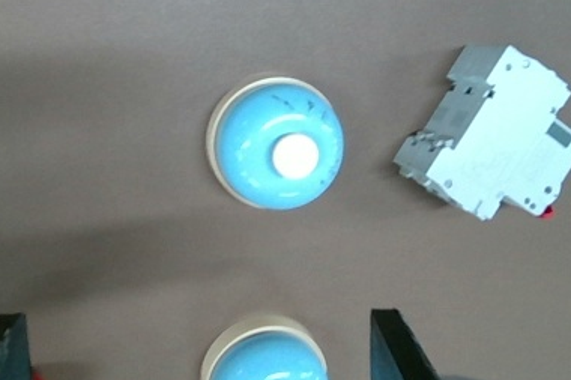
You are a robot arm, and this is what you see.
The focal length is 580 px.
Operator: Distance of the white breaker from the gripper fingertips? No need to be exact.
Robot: Approx. 18 cm
